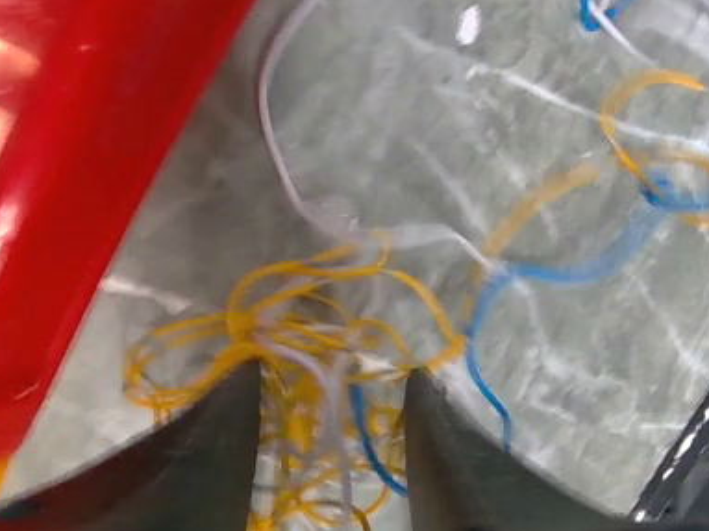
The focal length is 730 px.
Looking at this photo, what's the depth of the surface at (x=526, y=222), in inches?
7.5 inches
The surface at (x=169, y=49) vs the surface at (x=659, y=87), which is nearer the lens?
The surface at (x=169, y=49)
The surface at (x=458, y=184) is how far from the surface at (x=526, y=222), in inches?
0.9 inches
i need the depth for the surface at (x=280, y=52)
[inches]
6.2 inches
Judging from the image, how far is the surface at (x=280, y=52) from the surface at (x=169, y=49), in inches?
1.8 inches
The surface at (x=532, y=43) and the surface at (x=578, y=378): how much farther off is the second one, in inches?
1.7 inches
